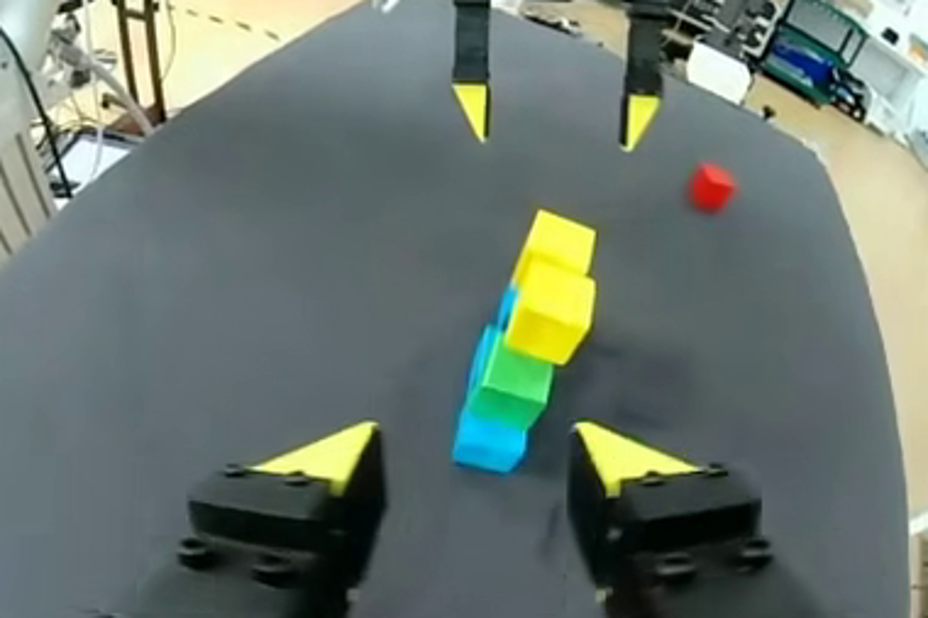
Is the width of the yellow cube at (553, 316) above 0.01 metres? Write 1 for yes and 0 for no.
1
